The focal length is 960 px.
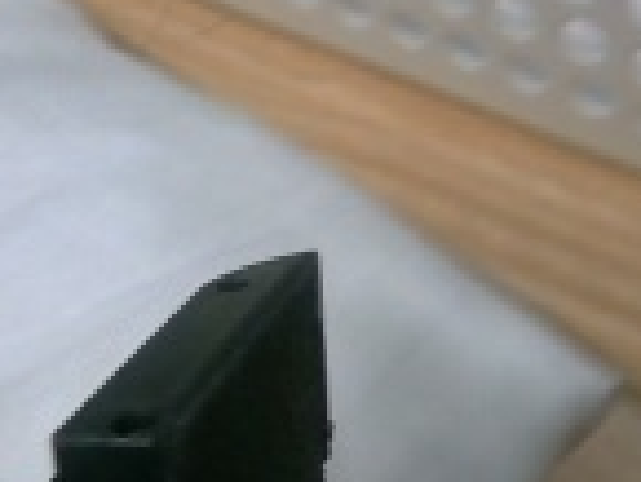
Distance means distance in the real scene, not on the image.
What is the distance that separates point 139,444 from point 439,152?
0.15 meters

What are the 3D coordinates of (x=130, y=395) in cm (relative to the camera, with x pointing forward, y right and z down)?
(7.5, -1.3, 1.1)

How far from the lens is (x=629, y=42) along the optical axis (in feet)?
0.53

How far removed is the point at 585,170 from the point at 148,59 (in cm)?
11.8

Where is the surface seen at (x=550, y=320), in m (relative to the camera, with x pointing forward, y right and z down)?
(0.183, 0.045, 0.015)

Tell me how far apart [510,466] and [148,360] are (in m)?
0.09

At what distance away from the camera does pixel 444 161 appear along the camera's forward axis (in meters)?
0.21

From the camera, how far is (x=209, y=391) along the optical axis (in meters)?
0.08

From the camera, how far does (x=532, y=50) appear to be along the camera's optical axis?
0.598 ft

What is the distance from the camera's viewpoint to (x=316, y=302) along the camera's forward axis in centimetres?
10.0

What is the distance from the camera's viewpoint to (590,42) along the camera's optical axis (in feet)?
0.55

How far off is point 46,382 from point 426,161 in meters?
0.09

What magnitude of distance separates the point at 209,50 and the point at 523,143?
88mm

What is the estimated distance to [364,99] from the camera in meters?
0.23

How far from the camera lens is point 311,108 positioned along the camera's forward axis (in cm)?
23.3

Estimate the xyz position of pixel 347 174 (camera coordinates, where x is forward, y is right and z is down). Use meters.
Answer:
(0.218, 0.007, -0.015)

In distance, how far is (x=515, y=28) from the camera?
7.12 inches
